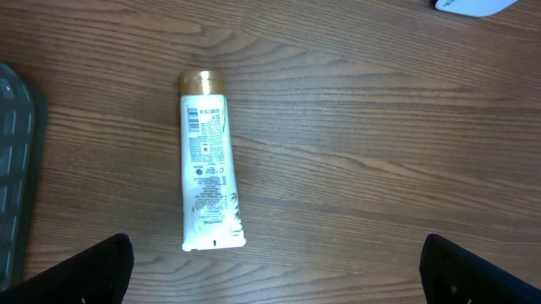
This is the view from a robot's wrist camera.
Question: Sanity check: how long is the white tube near 213,225 really? No need to be exact. Spell it out.
Answer: twenty-one centimetres

Question: How wide is the white tube near 213,225 from the gripper's point of view? No need to be exact. Spell it out.
Answer: six centimetres

